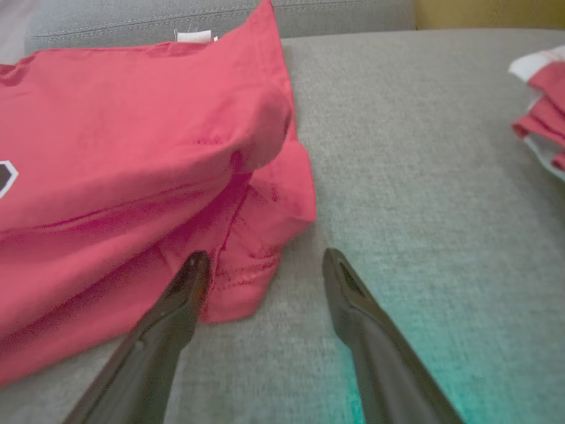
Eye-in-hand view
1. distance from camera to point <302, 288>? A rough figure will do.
10 centimetres.
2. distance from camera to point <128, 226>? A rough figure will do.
9 centimetres.
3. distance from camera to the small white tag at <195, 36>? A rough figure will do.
22 centimetres.
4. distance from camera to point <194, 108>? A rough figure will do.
16 centimetres.
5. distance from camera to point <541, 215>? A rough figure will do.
12 centimetres.
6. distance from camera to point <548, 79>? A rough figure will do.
12 centimetres.
